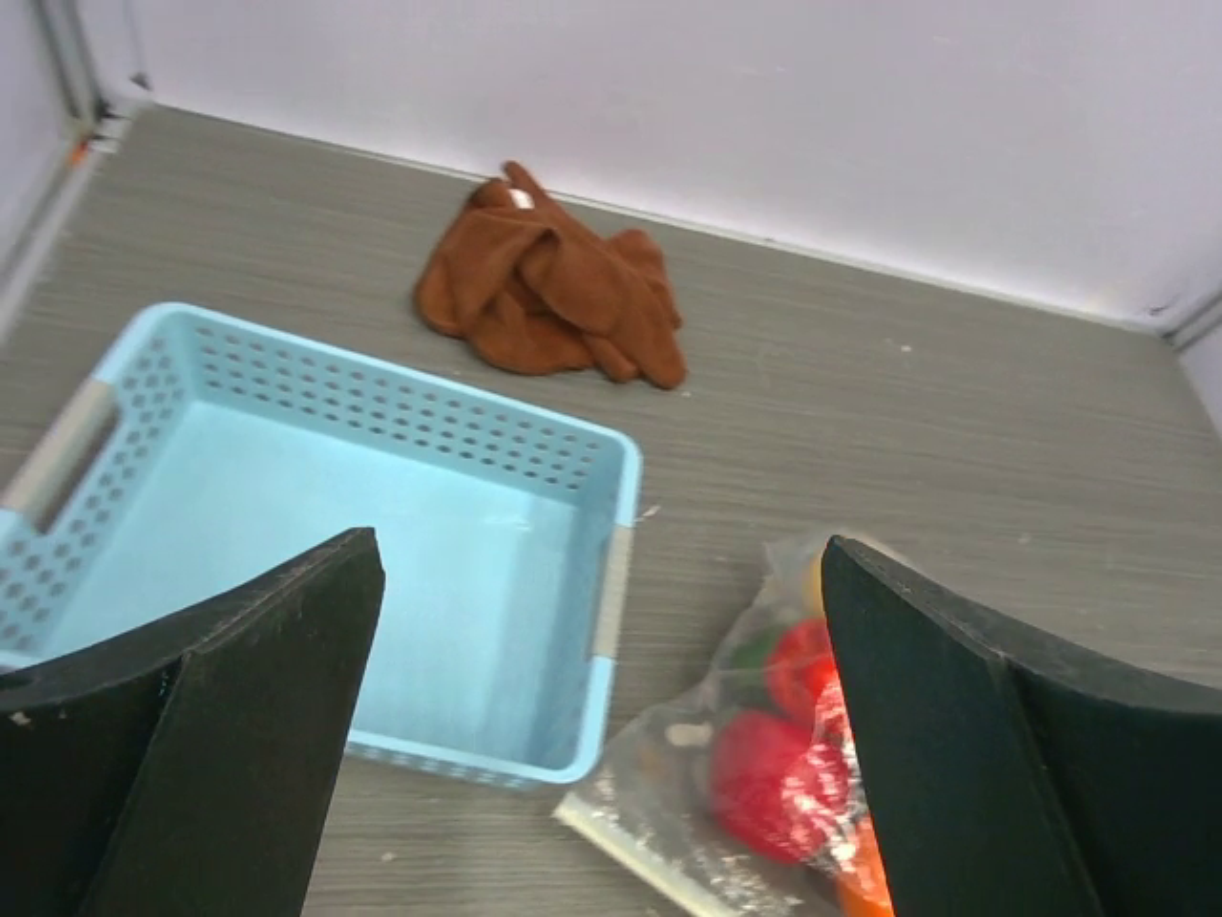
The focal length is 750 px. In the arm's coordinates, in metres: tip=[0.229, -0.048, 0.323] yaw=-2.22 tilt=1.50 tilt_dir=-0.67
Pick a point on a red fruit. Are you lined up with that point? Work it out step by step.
Red fruit: at (778, 782)
Where the gripper would land if lowered vertically: (442, 819)
Offset right in the image ≈ 0.163 m
Offset up in the image ≈ 0.013 m
Image right, in the arm's axes = (cos(yaw), sin(yaw)) = (cos(-2.22), sin(-2.22)) = (-0.605, -0.797)
Image up, in the arm's axes = (-sin(yaw), cos(yaw)) = (0.797, -0.605)
Move = offset right * image right + offset up * image up = 0.163 * (-0.605, -0.797) + 0.013 * (0.797, -0.605) = (-0.088, -0.138) m
Goal = tip + move = (0.229, -0.048) + (-0.088, -0.138) = (0.141, -0.186) m
Distance to move = sqrt((-0.088)^2 + (-0.138)^2) = 0.164 m
Lined up (within 0.02 m)? 0.164 >= 0.02, so no
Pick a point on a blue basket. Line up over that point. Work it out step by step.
Blue basket: at (231, 440)
Where the gripper would land if lowered vertically: (442, 819)
Offset right in the image ≈ -0.160 m
Offset up in the image ≈ 0.209 m
Image right, in the arm's axes = (cos(yaw), sin(yaw)) = (cos(-2.22), sin(-2.22)) = (-0.605, -0.797)
Image up, in the arm's axes = (-sin(yaw), cos(yaw)) = (0.797, -0.605)
Move = offset right * image right + offset up * image up = -0.160 * (-0.605, -0.797) + 0.209 * (0.797, -0.605) = (0.263, 0.001) m
Goal = tip + move = (0.229, -0.048) + (0.263, 0.001) = (0.492, -0.047) m
Distance to move = sqrt(0.263^2 + 0.001^2) = 0.263 m
Lined up already (within 0.02 m)? 0.263 >= 0.02, so no
